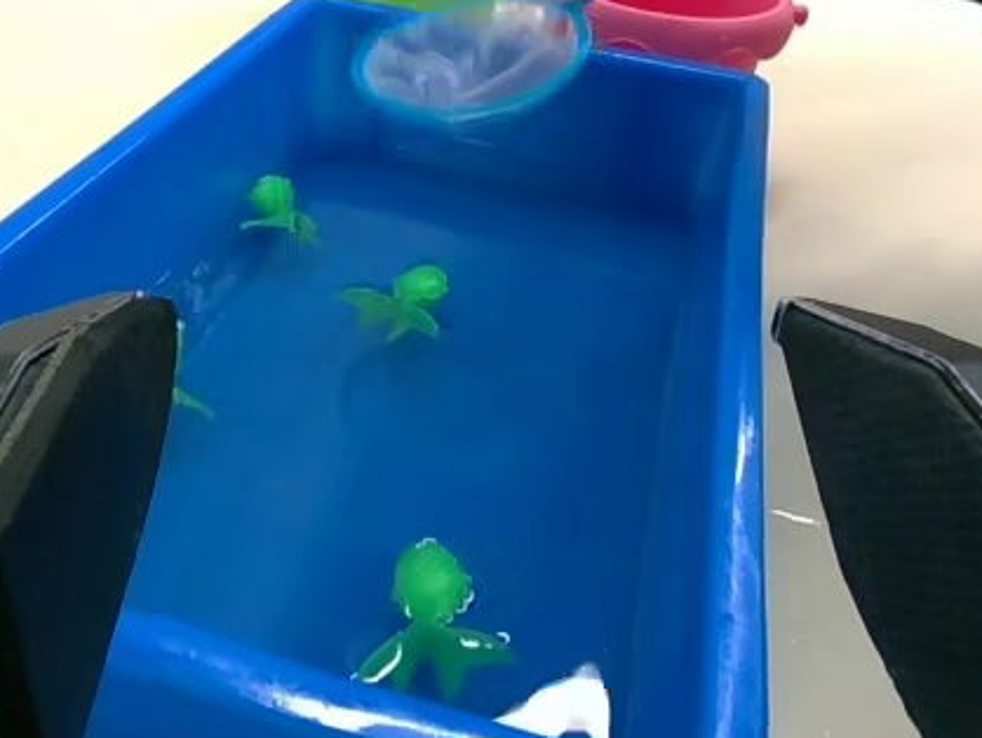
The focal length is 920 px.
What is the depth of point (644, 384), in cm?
27.8
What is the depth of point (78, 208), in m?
0.24
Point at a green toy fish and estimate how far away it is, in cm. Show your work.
Pixel: (419, 287)
Edges: (359, 322), (444, 294)
Apparent size = sqrt((444 - 359)^2 + (322 - 294)^2) = 89 px
Actual size: about 2.9 cm
Depth = focal length * actual size / apparent size = 920 * 2.9 / 89 = 30.0 cm
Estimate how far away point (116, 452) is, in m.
0.08
